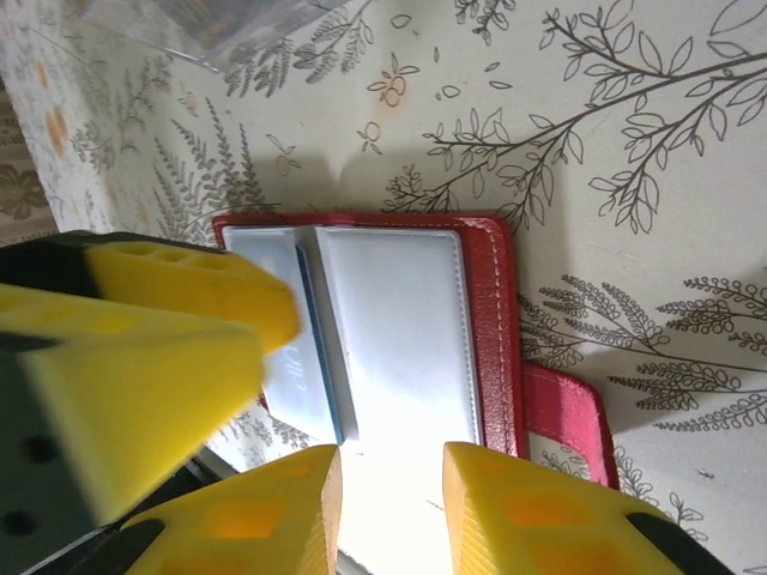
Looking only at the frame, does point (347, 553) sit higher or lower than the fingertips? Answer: Lower
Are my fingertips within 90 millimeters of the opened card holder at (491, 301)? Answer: Yes
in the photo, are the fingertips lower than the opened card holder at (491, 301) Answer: Yes
